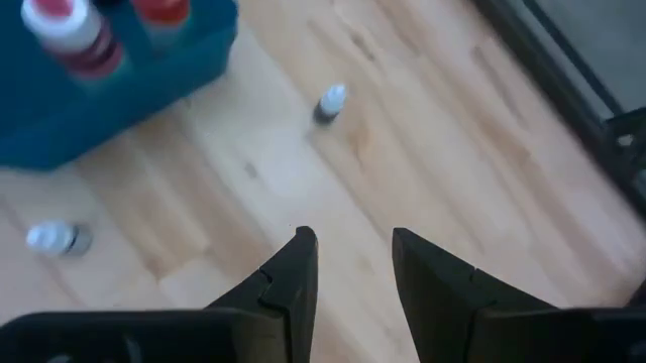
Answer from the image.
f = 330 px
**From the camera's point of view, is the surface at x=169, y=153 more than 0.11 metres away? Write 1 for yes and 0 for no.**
1

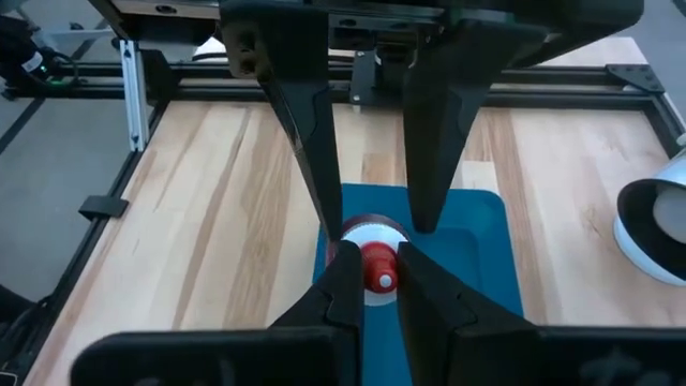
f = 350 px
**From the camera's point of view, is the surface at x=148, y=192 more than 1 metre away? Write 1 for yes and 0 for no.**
0

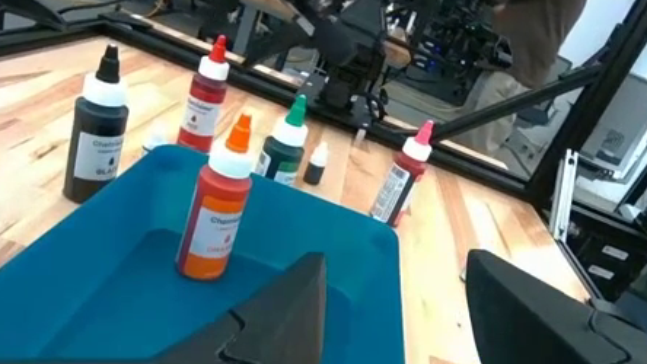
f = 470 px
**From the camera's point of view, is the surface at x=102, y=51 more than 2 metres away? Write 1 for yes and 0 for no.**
0

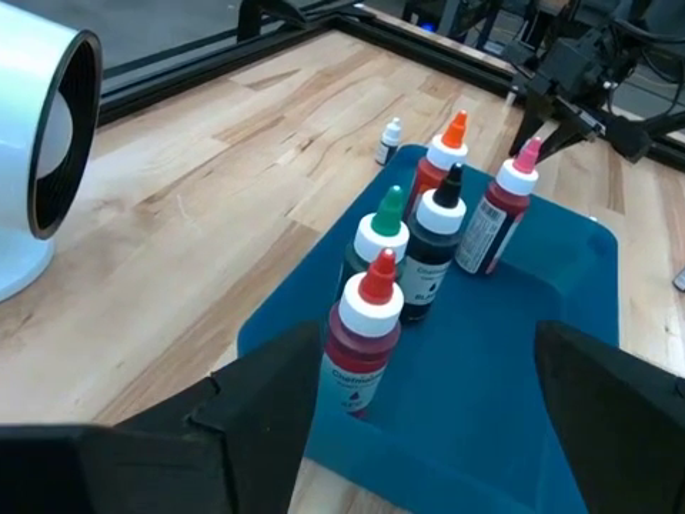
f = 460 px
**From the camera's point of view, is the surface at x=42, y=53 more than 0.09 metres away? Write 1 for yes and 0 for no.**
1

